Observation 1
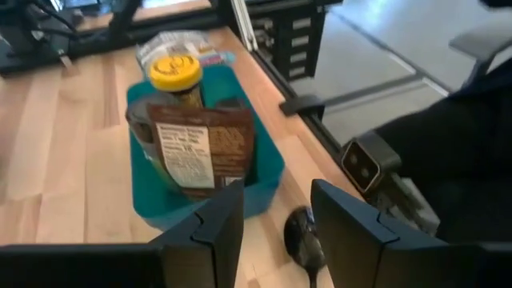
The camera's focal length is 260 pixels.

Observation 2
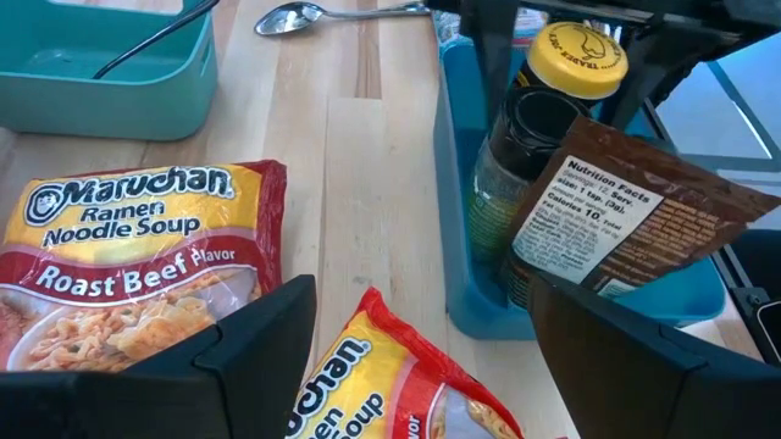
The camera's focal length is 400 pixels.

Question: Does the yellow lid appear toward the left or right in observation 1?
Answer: left

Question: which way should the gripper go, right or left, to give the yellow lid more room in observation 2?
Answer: left

